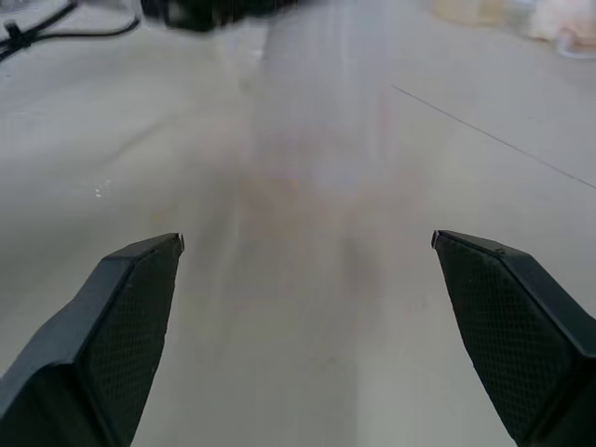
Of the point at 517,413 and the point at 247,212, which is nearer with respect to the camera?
the point at 517,413

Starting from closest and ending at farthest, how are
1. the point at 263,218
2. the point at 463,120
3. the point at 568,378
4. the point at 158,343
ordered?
1. the point at 568,378
2. the point at 158,343
3. the point at 263,218
4. the point at 463,120

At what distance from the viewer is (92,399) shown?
57 mm

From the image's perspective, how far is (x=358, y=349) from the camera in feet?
0.57

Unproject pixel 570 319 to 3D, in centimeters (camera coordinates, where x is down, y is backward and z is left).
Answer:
(1.6, -6.0, -4.6)

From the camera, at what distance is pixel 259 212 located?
0.800 ft

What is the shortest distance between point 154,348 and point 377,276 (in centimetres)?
14.8

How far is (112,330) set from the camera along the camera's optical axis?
0.204 ft

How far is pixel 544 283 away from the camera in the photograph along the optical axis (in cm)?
6.8

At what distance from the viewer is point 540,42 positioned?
0.48 meters

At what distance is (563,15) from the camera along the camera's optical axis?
1.500 ft

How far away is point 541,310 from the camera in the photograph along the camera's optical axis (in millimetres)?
62

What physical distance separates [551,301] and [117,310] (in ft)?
0.25

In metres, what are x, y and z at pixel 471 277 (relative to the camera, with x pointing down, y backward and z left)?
(0.012, -0.083, -0.041)

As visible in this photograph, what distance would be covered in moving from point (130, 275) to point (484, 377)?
2.98 inches

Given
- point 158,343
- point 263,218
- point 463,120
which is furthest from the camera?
point 463,120

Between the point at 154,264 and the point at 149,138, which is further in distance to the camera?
the point at 149,138

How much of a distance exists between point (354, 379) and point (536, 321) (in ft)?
0.38

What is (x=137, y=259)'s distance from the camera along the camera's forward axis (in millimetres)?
75

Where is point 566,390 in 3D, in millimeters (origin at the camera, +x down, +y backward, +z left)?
(27, -58, -44)

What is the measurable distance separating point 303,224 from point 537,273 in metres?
0.17

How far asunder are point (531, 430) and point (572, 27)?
573 millimetres

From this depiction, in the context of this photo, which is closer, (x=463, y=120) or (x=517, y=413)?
(x=517, y=413)
